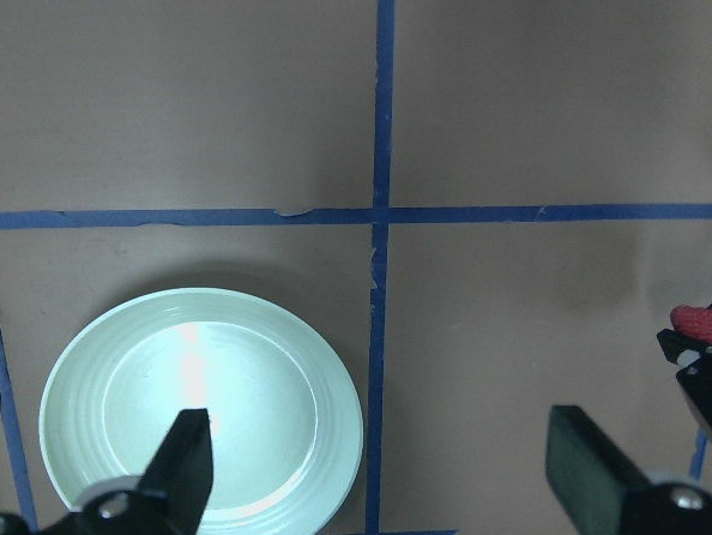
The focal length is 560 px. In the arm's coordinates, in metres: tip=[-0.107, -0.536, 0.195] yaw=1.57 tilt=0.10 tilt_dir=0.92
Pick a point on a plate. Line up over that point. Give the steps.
Plate: pixel (228, 353)
Going straight down, the gripper lands at: (337, 266)
Gap right in the picture ≈ -0.071 m
Gap up in the picture ≈ -0.052 m
Picture right, in the arm's axes = (cos(yaw), sin(yaw)) = (cos(1.57), sin(1.57)) = (0.001, 1.000)
Picture up, in the arm's axes = (-sin(yaw), cos(yaw)) = (-1.000, 0.001)
Move = gap right · picture right + gap up · picture up = -0.071 · (0.001, 1.000) + (-0.052) · (-1.000, 0.001) = (0.052, -0.071) m
Target = tip + move = (-0.107, -0.536) + (0.052, -0.071) = (-0.055, -0.607) m
Distance to move = √(0.052² + (-0.071)²) = 0.088 m
Already lined up (within 0.02 m)? 0.088 ≥ 0.02, so no
